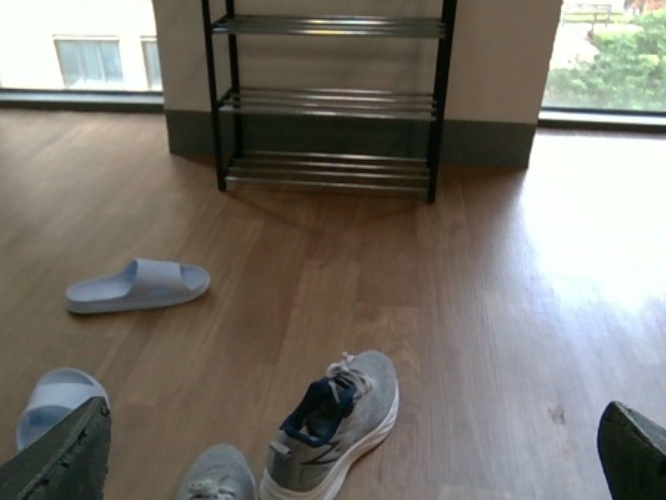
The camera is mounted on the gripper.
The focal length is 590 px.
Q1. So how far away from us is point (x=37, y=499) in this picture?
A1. About 0.073 m.

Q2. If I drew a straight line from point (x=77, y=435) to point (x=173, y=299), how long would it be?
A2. roughly 0.896 m

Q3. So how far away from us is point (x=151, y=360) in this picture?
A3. Close to 0.843 m.

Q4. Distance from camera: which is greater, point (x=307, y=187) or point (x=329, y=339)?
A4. It would be point (x=307, y=187).

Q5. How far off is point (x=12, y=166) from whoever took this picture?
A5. The camera is 1.448 m from point (x=12, y=166).

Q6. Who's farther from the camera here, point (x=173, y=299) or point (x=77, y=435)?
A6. Point (x=173, y=299) is deeper.

